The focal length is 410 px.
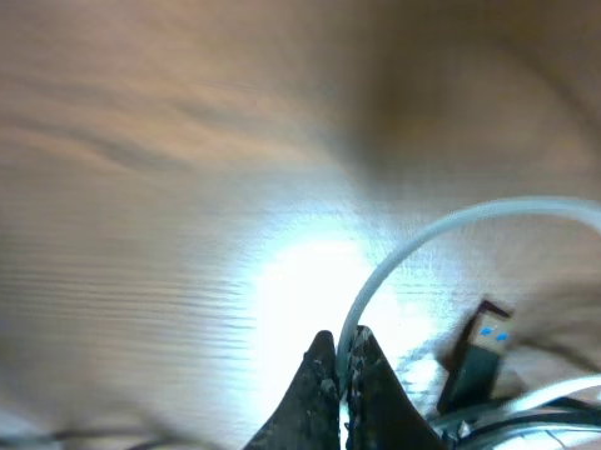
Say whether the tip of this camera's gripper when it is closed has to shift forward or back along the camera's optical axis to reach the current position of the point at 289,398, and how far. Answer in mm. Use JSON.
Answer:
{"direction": "back", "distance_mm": 25}

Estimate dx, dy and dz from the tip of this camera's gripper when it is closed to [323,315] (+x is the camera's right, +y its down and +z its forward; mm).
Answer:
(1, -2, 48)

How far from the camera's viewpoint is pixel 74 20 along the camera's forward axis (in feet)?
0.432

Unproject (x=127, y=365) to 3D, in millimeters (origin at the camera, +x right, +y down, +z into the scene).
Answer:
(-69, 57, 169)

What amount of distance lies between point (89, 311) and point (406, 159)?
0.439ft

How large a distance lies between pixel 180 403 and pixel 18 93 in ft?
0.422

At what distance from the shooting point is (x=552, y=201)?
0.379ft

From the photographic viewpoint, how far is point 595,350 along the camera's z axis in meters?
0.125

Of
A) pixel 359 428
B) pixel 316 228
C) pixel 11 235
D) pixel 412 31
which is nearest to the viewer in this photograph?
pixel 359 428

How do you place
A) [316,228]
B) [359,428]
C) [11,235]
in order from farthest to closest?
[11,235], [316,228], [359,428]

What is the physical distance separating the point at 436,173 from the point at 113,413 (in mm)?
165

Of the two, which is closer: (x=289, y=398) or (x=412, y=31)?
(x=289, y=398)

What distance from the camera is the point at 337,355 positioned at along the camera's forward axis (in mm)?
85

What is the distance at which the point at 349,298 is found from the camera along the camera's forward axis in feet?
0.457

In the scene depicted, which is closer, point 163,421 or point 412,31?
point 412,31

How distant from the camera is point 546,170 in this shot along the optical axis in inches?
4.47

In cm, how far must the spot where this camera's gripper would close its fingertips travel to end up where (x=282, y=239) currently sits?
5.4

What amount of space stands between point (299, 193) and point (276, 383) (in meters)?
0.075

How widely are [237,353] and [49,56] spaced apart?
120 mm

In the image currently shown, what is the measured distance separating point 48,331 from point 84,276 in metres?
0.034

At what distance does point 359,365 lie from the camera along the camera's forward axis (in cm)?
7.5

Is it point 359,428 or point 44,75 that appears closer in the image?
point 359,428

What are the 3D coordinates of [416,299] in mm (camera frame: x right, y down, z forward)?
(39, 25, 134)

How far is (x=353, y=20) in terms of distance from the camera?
0.114 m

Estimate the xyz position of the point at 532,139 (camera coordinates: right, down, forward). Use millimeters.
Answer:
(67, -25, 112)

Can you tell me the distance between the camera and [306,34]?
118mm

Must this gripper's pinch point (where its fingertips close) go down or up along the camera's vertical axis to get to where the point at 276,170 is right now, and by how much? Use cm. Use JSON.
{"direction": "up", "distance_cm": 5.2}
